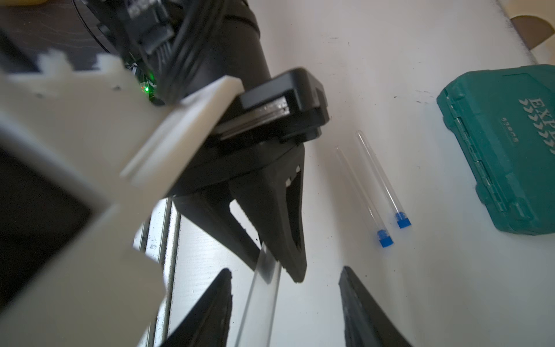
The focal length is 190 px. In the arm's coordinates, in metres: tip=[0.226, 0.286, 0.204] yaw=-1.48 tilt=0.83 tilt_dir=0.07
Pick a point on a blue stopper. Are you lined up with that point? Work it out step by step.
Blue stopper: at (402, 222)
Spot straight below the gripper: (282, 277)
Gap right in the picture ~ 0.179 m
Gap up in the picture ~ 0.050 m
Picture right, in the arm's axes = (cos(yaw), sin(yaw)) = (cos(-1.48), sin(-1.48)) = (0.091, -0.996)
Picture up, in the arm's axes = (-sin(yaw), cos(yaw)) = (0.996, 0.091)
Move = gap right * picture right + gap up * picture up = 0.179 * (0.091, -0.996) + 0.050 * (0.996, 0.091) = (0.066, -0.174) m
Target = tip + move = (0.226, 0.286) + (0.066, -0.174) = (0.292, 0.112) m
Distance to move = sqrt(0.066**2 + (-0.174)**2) = 0.186 m
Lined up (within 0.02 m)? 0.186 >= 0.02, so no
